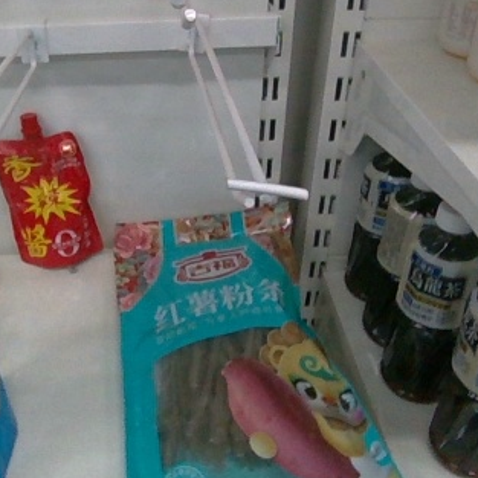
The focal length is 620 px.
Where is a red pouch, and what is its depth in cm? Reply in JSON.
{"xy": [41, 170], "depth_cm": 64.6}
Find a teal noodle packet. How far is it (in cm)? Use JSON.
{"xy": [242, 414], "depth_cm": 46.3}
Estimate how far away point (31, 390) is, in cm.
54.2
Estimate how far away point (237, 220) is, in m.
0.694
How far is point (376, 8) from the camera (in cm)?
60.1
